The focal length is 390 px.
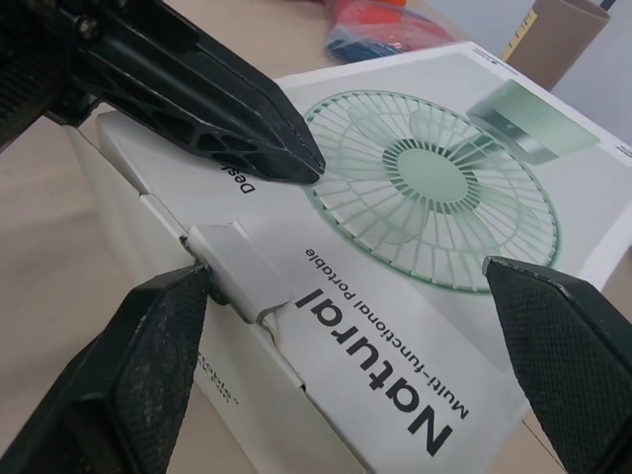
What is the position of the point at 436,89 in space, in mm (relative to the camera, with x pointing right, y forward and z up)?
(62, 199, 77)

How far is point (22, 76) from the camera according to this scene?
9.9 cm

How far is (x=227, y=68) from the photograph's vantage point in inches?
4.52

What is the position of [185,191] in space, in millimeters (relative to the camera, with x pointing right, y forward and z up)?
(-39, 116, 14)

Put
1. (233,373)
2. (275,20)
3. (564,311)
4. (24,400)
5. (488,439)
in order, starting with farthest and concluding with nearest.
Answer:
(275,20)
(24,400)
(233,373)
(488,439)
(564,311)

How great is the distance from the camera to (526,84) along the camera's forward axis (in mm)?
232

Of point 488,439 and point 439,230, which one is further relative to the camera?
point 439,230

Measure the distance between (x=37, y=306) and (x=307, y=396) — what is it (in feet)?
0.471

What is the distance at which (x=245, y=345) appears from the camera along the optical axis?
10.3cm

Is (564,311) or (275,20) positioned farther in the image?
(275,20)

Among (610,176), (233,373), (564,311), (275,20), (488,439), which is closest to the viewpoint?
(564,311)

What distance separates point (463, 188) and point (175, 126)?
10.7cm

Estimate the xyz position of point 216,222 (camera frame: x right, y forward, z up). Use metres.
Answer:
(-0.029, 0.112, 0.004)

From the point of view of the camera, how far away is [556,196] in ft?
0.540

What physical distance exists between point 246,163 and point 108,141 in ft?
0.149

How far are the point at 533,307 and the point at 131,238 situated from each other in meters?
0.128

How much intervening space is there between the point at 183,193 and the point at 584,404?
0.108 m

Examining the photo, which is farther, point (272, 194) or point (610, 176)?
point (610, 176)

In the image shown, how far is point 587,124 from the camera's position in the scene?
0.216 metres

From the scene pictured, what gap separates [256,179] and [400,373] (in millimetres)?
73

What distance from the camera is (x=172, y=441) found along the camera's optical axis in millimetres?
73

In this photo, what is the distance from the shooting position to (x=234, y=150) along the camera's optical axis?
0.119 meters

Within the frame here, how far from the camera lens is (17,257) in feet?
0.587
